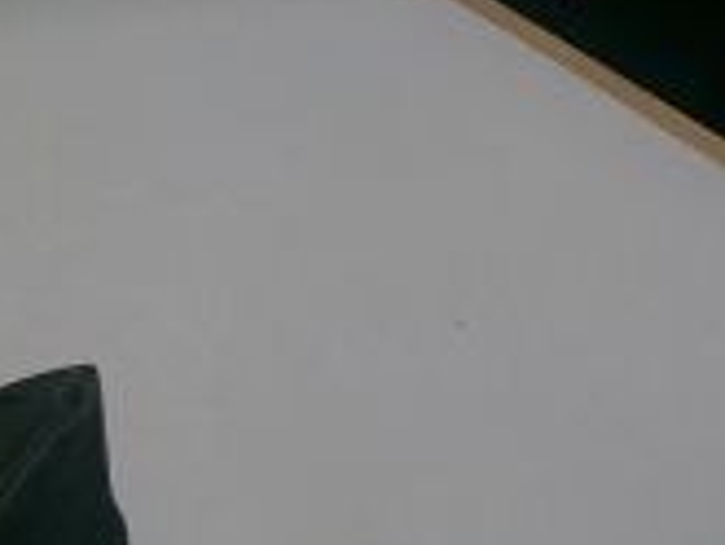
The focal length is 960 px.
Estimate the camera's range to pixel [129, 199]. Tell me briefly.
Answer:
Around 274 mm.
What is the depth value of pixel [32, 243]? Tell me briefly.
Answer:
Somewhere near 245 mm.
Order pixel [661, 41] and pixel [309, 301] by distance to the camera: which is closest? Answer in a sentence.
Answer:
Pixel [309, 301] is closest.
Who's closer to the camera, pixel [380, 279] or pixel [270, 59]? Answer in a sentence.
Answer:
The closer one is pixel [380, 279].
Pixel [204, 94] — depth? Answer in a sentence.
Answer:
The camera is 339 mm from pixel [204, 94].
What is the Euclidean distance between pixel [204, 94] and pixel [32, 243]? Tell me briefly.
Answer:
Estimated: 112 mm.
